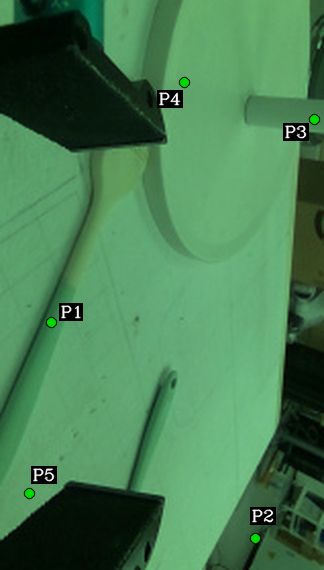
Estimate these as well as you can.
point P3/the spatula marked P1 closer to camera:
The spatula marked P1.
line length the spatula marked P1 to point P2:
437.3 centimetres.
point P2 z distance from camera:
388.4 centimetres.
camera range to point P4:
22.0 centimetres.
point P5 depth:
23.5 centimetres.
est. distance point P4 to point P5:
22.8 centimetres.
